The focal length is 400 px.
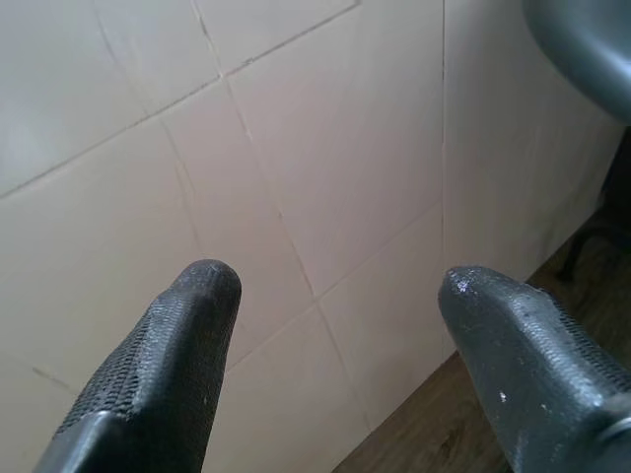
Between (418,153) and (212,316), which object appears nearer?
(212,316)

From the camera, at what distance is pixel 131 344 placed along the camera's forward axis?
6.4 cm

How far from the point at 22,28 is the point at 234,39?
10.3 centimetres

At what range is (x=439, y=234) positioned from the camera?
52.2 cm

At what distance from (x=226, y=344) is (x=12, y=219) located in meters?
0.191

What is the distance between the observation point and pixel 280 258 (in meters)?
0.362

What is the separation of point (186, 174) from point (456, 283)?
212 mm

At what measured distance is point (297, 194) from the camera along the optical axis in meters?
0.335

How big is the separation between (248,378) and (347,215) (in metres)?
0.202

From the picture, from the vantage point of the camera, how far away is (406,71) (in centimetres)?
34.0

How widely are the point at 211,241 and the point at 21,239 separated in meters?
0.117

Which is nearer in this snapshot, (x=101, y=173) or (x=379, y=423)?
(x=101, y=173)

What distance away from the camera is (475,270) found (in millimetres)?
92

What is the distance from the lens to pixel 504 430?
0.248 feet

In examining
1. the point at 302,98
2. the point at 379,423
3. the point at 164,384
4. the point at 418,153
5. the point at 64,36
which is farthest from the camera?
the point at 379,423

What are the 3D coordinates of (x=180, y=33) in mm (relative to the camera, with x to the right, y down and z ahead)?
(-75, -110, 217)

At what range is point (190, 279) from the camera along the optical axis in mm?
85

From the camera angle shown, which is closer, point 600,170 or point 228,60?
point 228,60

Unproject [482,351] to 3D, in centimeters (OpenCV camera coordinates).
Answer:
(3.4, 2.4, 8.3)

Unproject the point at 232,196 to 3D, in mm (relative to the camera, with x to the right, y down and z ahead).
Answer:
(-63, -29, 294)

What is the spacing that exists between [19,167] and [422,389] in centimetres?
78.0

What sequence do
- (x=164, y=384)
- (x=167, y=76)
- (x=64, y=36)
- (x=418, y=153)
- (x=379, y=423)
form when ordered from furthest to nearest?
(x=379, y=423)
(x=418, y=153)
(x=167, y=76)
(x=64, y=36)
(x=164, y=384)

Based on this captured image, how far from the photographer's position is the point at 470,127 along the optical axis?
0.443 m
